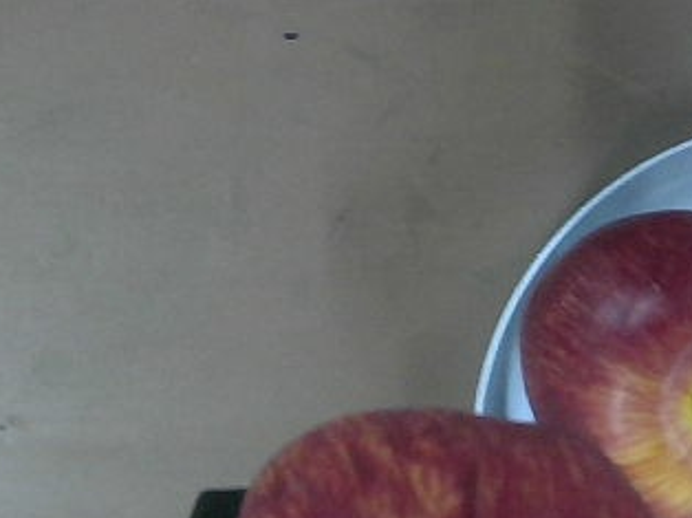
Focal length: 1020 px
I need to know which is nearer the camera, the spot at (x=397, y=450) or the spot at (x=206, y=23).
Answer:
spot at (x=397, y=450)
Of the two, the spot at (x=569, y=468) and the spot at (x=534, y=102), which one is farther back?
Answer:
spot at (x=534, y=102)
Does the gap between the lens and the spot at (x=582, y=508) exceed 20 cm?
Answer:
no
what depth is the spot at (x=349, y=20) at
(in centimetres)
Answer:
28.9
